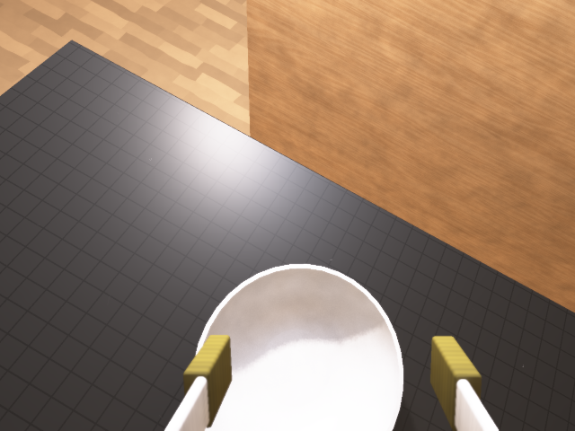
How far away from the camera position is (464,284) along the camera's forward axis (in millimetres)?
315

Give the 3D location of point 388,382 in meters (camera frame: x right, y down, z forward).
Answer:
(0.073, 0.120, 0.248)

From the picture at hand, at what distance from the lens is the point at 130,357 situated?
0.901 feet

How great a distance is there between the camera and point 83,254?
301 millimetres

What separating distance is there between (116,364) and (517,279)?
1.023m

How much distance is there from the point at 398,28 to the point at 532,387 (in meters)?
0.516

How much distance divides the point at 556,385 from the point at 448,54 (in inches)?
18.59

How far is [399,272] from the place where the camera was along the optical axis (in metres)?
0.315

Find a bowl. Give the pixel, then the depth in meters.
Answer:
(307, 355), 0.279 meters

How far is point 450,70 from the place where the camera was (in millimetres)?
554

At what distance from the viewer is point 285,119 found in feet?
2.952

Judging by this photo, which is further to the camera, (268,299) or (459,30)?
(459,30)

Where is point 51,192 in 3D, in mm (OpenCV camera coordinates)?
(-199, -20, 320)

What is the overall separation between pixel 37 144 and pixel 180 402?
0.257 m

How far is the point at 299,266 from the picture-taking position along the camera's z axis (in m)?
0.263

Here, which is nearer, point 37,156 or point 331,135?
point 37,156

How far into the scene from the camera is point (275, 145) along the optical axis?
3.370 ft

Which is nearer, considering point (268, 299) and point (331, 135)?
point (268, 299)
